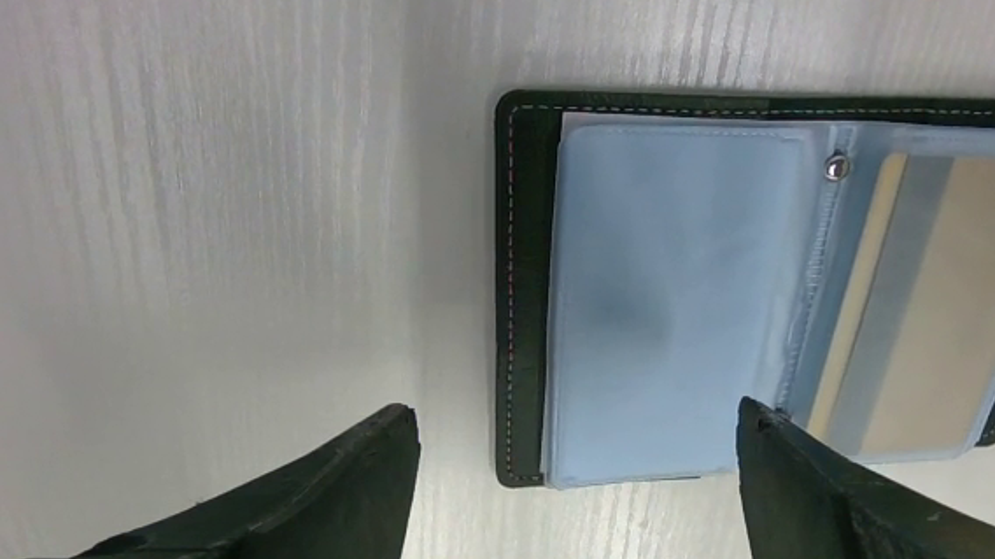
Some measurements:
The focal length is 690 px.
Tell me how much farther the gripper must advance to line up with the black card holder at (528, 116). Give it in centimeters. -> 4.2 cm in the pointing direction.
